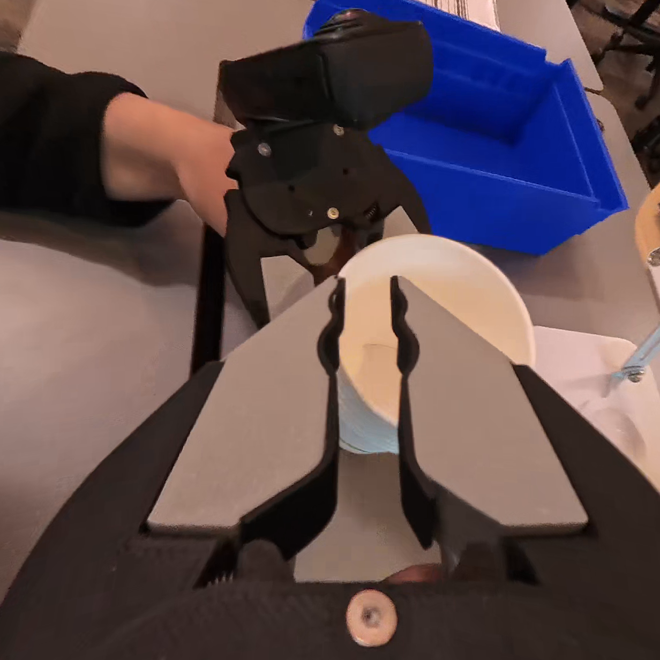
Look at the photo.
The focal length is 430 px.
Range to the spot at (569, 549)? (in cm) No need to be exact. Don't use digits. six centimetres
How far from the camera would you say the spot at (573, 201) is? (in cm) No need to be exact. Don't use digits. thirty-six centimetres
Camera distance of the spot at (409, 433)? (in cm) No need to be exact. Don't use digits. eight centimetres
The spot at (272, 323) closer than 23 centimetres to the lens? yes
